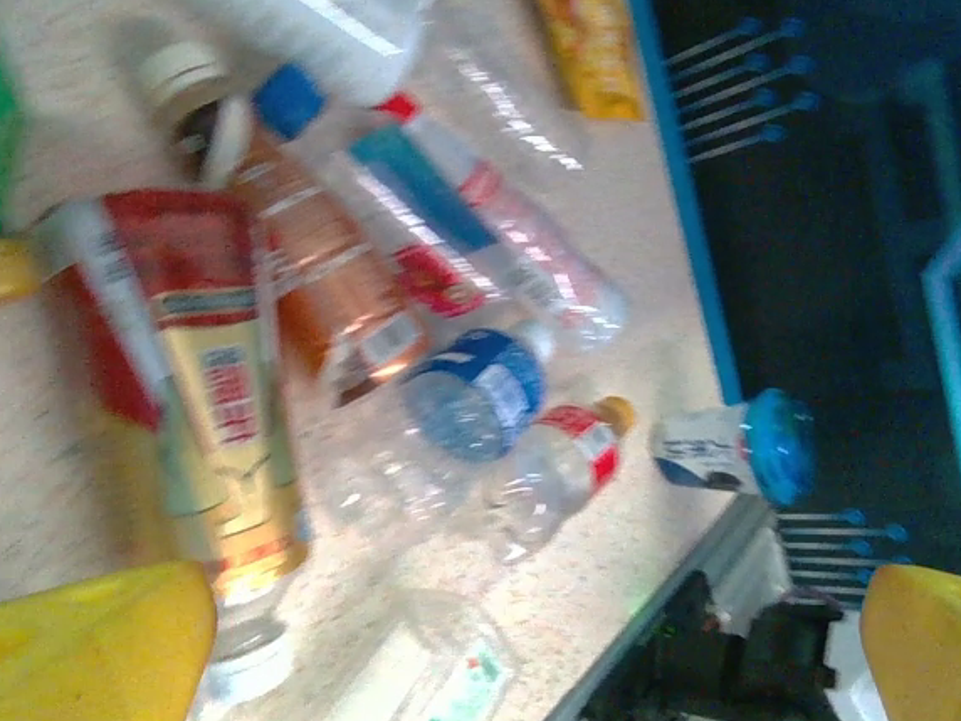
Along the approach vector, what's the offset from the TCP to the green bottle located at [0, 178]? Use millimeters. Answer in JSON.

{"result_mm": 133}

In the direction the fingers point, how far is the brown bottle located at [355, 333] ahead of the jaws? Use millimeters. Answer in JSON.

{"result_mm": 181}

Along the gripper's forward direction, how far do the fingertips have left to the blue Pepsi label located at [489, 360]? Use millimeters. Answer in JSON.

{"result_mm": 234}

